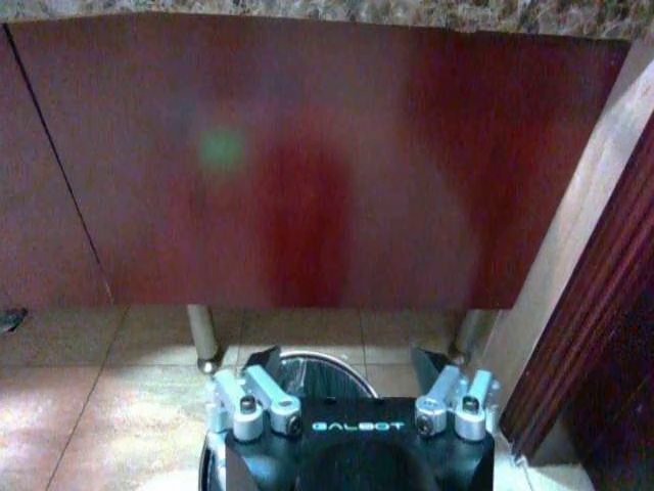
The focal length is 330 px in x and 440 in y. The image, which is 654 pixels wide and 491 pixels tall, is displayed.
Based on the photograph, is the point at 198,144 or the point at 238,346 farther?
the point at 238,346

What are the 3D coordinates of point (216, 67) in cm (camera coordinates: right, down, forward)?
(-14.0, -17.1, 40.7)

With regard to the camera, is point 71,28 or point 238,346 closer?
point 71,28

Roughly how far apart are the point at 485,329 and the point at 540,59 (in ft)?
1.441

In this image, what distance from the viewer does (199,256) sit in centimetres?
53.6

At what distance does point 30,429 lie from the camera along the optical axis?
0.588 m

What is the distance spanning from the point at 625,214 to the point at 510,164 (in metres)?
0.153

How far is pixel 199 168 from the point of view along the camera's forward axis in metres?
0.468

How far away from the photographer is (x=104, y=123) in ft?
1.415

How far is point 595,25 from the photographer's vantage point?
1.225ft

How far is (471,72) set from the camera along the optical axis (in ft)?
1.412

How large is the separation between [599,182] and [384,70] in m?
0.339

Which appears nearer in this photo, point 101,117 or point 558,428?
point 101,117

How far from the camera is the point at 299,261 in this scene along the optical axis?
1.815 ft

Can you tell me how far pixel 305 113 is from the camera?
0.442m

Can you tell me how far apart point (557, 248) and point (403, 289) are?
26.0 cm

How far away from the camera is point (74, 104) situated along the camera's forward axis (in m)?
0.418

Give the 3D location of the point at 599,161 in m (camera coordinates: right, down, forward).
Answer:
(0.389, -0.099, 0.475)

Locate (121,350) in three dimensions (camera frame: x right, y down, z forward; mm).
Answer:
(-433, 151, 685)

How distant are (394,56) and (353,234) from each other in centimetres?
20.7

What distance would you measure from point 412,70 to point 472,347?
52.6 centimetres
